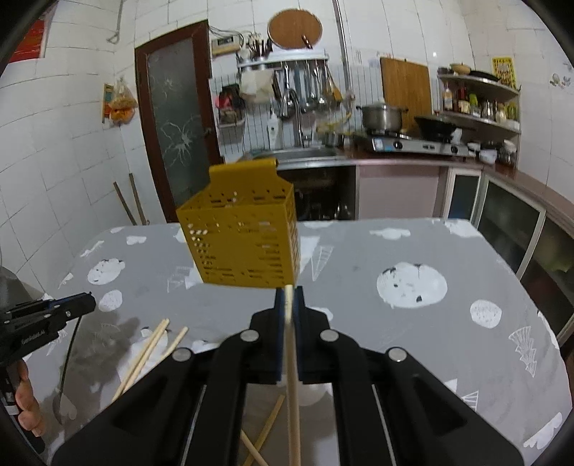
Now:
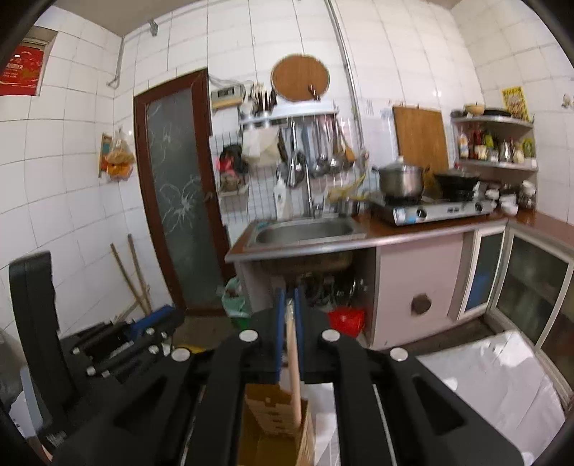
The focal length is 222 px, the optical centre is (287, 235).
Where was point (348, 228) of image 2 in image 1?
[333, 153]
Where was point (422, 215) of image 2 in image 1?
[399, 147]
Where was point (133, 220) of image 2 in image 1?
[135, 159]
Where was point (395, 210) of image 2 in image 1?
[374, 140]
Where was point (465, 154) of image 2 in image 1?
[448, 107]
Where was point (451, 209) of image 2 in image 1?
[427, 146]
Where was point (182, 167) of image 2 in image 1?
[183, 107]
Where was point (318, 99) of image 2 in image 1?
[310, 47]
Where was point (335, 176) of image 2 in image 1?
[324, 113]
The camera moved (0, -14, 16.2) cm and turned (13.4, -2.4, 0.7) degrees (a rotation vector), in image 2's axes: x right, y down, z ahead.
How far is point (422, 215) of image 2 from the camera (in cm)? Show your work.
Match in image 1: (399, 147)
Lens distortion: too large to triangulate
Depth ≈ 86.4 cm
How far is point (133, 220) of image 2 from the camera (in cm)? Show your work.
Match in image 1: (135, 159)
Lens distortion: too large to triangulate
Depth ≈ 144.7 cm
